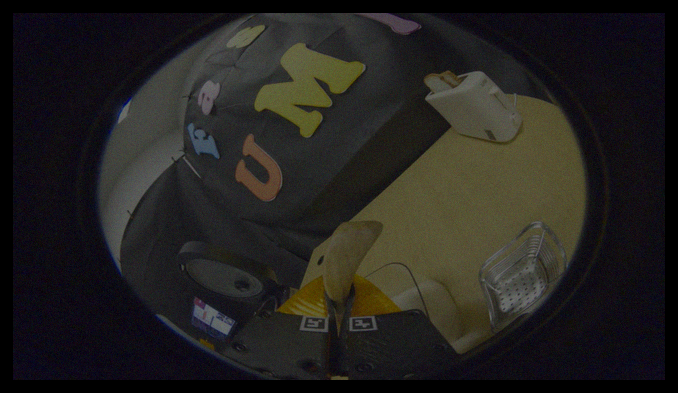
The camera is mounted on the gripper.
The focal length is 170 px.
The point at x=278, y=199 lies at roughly 0.807 meters from the camera.
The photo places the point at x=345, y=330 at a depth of 0.063 meters.
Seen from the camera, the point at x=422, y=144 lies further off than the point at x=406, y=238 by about 0.089 meters.
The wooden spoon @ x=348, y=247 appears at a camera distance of 0.098 meters.
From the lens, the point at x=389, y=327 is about 0.059 meters away.
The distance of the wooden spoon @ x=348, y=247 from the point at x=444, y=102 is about 0.425 meters.
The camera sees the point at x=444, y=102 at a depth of 0.247 meters.
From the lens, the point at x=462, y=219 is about 0.263 meters away.
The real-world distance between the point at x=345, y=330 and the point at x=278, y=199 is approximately 0.812 meters.
